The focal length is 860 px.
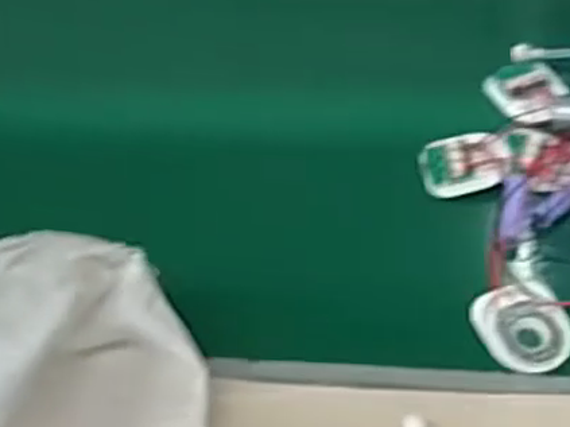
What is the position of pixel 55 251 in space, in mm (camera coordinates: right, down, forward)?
(-119, 20, 458)

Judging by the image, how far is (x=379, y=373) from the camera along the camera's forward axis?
491mm

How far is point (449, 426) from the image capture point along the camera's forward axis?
17.83 inches

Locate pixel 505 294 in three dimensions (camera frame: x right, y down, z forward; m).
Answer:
(0.132, 0.048, 0.508)

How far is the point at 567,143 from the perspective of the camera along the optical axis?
0.58 meters

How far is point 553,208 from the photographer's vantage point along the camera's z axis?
0.53 m

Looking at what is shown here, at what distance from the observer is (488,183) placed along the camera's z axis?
562 millimetres

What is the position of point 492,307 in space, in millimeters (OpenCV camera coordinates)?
(123, 56, 505)

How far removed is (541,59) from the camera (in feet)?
2.09

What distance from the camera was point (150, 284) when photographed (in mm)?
483

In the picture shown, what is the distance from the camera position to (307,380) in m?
0.48

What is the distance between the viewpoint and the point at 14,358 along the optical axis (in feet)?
1.18
